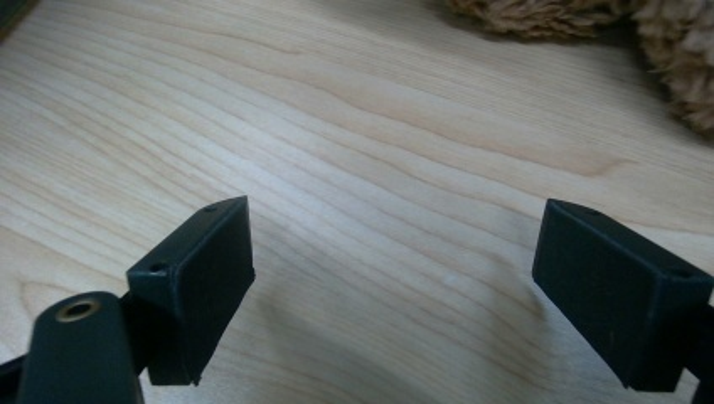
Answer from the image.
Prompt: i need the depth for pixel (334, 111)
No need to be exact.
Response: 15 cm.

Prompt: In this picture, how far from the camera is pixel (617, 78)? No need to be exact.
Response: 15 cm.

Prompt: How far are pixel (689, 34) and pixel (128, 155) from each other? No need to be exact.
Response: 20 cm.

